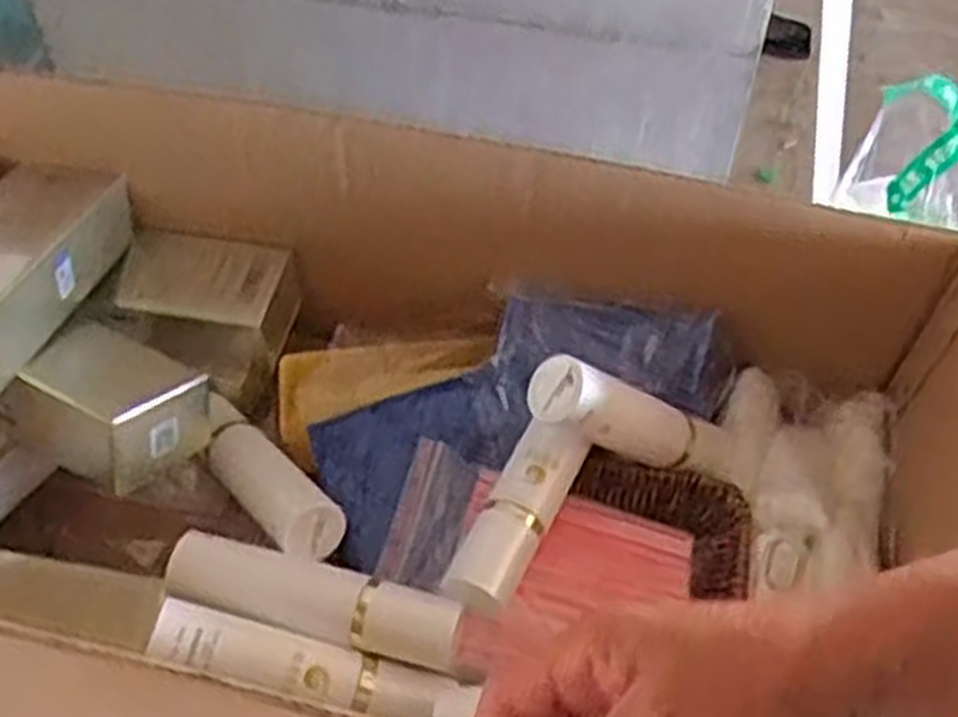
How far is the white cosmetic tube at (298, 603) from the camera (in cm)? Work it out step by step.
Edges: (168, 559), (454, 639)
Physical size ≈ 17.3 cm
Size in the image = sqrt((454 - 168)^2 + (639 - 559)^2) = 297 px
Focal length ≈ 1050 px
Depth = focal length * physical size / size in the image = 1050 * 17.3 / 297 = 61.2 cm
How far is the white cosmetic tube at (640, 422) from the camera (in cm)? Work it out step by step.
Edges: (532, 378), (730, 460)
Physical size ≈ 13.4 cm
Size in the image = sqrt((730 - 532)^2 + (460 - 378)^2) = 214 px
Depth = focal length * physical size / size in the image = 1050 * 13.4 / 214 = 65.7 cm
